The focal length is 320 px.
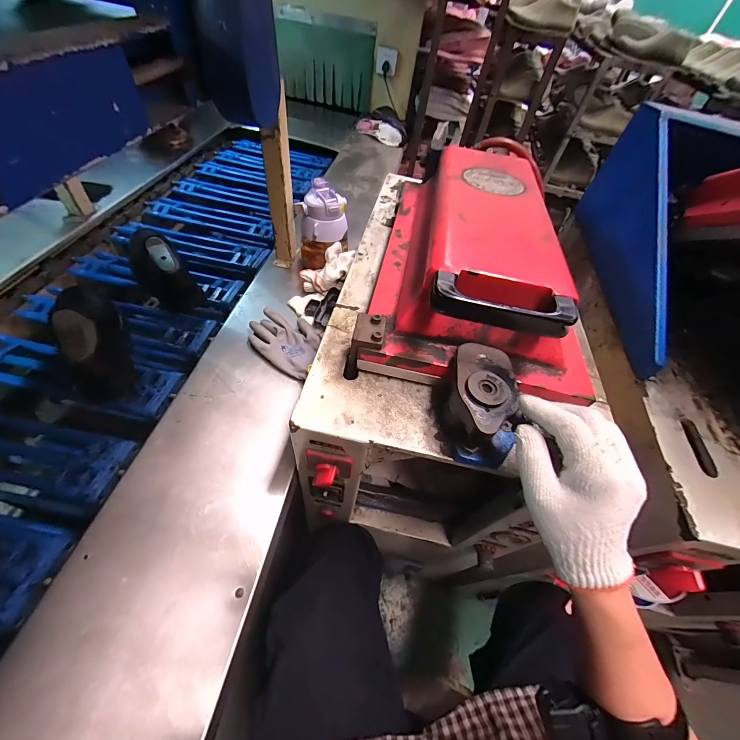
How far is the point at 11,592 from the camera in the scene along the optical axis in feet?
1.265

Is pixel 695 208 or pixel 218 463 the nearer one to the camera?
pixel 218 463

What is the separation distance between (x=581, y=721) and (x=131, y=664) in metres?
0.436

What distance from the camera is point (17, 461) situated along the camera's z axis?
1.627 ft

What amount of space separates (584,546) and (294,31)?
2057 millimetres

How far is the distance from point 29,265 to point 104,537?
642mm

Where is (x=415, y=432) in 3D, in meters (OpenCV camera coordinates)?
(0.053, 0.072, 0.372)

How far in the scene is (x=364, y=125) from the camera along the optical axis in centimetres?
138.5

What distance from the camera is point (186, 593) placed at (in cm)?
38.1

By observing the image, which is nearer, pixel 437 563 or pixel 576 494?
pixel 576 494

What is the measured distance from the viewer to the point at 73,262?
0.734 meters

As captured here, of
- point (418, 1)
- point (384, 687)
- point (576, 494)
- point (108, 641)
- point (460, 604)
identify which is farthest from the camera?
point (418, 1)

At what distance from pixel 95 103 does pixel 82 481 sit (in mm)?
471

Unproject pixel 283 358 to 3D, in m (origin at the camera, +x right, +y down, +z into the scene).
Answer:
(-0.158, -0.022, 0.584)

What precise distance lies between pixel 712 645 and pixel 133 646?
1389 mm

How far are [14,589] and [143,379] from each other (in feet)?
1.023

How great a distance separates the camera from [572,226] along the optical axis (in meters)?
0.774

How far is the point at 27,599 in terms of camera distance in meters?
0.383

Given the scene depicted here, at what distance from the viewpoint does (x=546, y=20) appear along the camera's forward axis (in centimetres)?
132.1

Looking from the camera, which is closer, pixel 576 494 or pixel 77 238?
pixel 576 494

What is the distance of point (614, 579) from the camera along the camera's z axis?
0.256m

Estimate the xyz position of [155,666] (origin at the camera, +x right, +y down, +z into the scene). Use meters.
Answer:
(-0.229, 0.316, 0.343)

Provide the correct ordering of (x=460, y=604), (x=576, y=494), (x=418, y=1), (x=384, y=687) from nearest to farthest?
(x=576, y=494) → (x=384, y=687) → (x=460, y=604) → (x=418, y=1)
